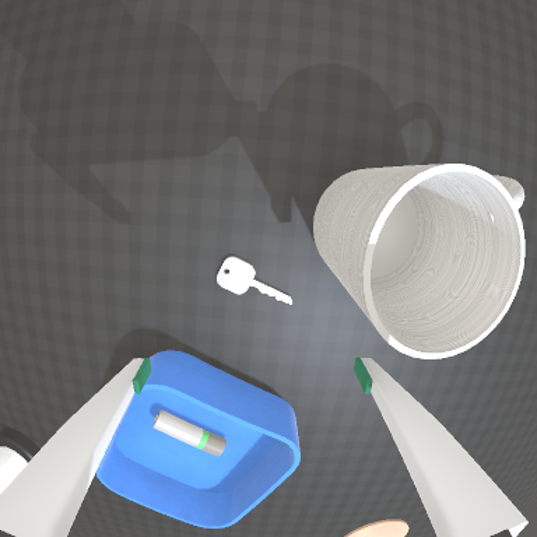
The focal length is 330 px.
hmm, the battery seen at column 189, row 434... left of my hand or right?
Left.

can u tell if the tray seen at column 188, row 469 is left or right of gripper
Left for the tray seen at column 188, row 469.

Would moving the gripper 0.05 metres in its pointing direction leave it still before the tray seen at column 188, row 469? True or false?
true

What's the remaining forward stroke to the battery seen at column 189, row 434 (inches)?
Roughly 3.4 inches ahead of the tips.

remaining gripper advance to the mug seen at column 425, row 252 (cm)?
Estimated 7.8 centimetres.

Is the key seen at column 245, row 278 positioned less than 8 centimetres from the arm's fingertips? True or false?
false

